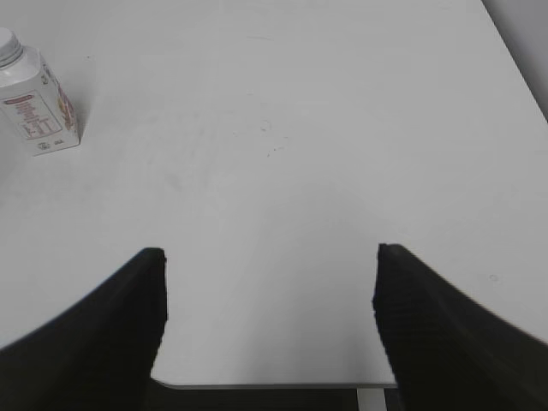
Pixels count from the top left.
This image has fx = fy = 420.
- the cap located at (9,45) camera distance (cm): 36.8
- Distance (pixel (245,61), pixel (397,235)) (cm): 30.1
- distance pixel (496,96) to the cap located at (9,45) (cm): 50.8
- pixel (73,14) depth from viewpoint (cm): 60.8
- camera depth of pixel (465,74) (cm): 52.2
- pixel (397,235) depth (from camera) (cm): 38.9
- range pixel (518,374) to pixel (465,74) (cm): 52.9
